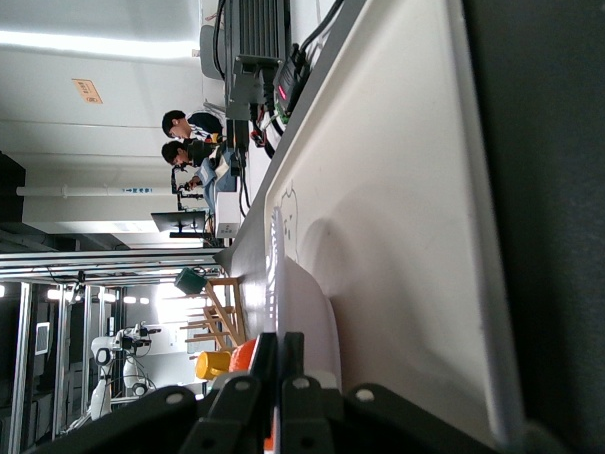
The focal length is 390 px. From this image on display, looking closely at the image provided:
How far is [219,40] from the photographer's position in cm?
54.9

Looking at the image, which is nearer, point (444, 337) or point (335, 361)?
point (444, 337)

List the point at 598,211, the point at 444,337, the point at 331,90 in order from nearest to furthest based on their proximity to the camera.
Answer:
the point at 598,211, the point at 444,337, the point at 331,90

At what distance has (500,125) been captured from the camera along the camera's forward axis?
10.7 cm

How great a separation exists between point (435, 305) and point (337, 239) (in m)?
0.110

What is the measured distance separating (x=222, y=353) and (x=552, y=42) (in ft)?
3.145

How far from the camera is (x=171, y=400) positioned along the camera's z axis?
11.0 cm

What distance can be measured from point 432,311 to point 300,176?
215 millimetres

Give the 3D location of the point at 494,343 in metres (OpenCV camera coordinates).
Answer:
(0.047, 0.028, 0.094)

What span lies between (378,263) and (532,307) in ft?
0.289

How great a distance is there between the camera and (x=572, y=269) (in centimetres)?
8.7

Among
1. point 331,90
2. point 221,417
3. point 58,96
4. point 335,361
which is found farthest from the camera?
point 58,96

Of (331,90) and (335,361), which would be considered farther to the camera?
(331,90)

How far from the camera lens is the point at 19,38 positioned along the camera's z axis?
112.47 inches

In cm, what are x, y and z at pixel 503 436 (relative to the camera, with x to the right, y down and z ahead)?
(4.7, 4.9, 9.0)

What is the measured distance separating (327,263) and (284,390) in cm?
14.7

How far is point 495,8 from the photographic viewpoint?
108 millimetres

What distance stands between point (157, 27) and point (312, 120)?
10.672 ft

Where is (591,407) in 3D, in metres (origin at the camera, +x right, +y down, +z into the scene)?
(0.062, 0.039, 0.083)

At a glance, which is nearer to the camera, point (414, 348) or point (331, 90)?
point (414, 348)

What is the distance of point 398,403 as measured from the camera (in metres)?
0.108

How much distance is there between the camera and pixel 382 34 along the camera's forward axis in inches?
6.81

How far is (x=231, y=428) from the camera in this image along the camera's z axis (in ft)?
0.307
